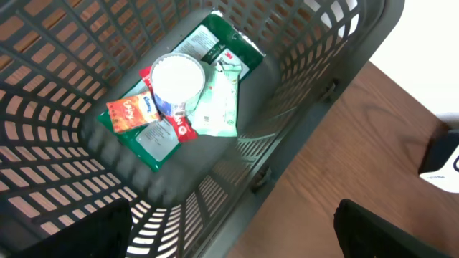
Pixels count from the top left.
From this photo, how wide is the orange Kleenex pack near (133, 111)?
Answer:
50 mm
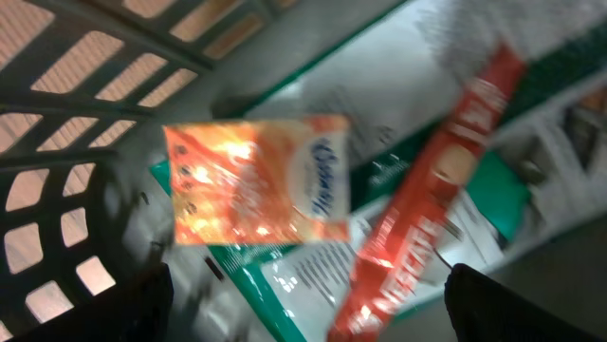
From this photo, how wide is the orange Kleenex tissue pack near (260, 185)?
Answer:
49 mm
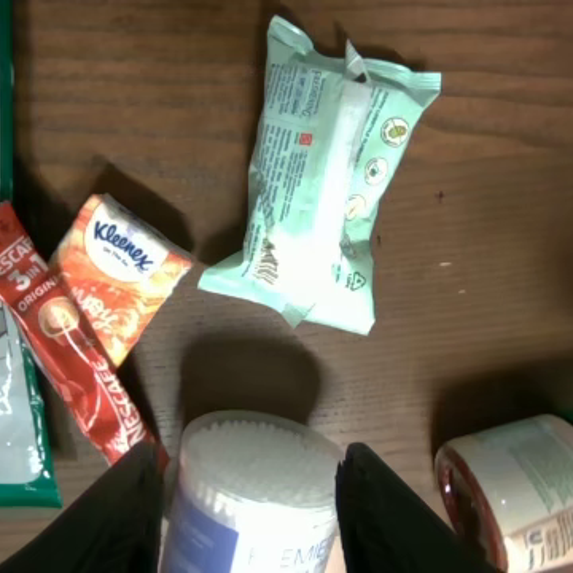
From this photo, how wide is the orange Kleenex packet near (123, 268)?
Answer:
50 mm
